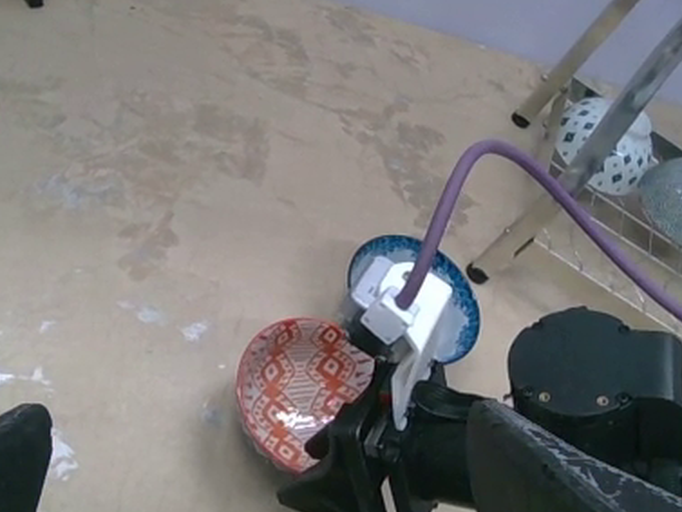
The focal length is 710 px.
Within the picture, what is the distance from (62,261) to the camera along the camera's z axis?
0.51 meters

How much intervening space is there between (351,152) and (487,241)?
163mm

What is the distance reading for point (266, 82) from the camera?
28.07 inches

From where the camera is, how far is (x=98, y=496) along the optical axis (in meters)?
0.43

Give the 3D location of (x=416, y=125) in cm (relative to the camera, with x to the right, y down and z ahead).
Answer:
(8.1, -13.9, 77.5)

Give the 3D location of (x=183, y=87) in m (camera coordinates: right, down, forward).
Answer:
(-0.148, -0.157, 0.660)

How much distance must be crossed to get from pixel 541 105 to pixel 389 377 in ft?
1.89

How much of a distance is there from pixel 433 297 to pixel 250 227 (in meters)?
0.28

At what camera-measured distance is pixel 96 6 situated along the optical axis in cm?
67.1

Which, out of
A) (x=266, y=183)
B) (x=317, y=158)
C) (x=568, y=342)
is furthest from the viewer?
(x=317, y=158)

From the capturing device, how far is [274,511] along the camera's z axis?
0.48 meters

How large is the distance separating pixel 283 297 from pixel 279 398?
0.10m

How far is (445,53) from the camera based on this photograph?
34.52 inches

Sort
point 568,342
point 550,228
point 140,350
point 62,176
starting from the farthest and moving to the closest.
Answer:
point 550,228
point 62,176
point 140,350
point 568,342

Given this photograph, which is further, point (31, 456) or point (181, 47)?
point (181, 47)

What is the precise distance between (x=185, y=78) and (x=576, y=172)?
0.36 m

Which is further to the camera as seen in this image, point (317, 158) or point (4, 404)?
point (317, 158)

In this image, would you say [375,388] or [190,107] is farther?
[190,107]

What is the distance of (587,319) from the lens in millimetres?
306

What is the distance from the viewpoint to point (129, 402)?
0.47 m

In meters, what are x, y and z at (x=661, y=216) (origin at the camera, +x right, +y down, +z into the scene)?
(0.345, -0.042, 0.782)

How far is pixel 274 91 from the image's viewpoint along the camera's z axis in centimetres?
71.0

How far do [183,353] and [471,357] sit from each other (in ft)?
0.85
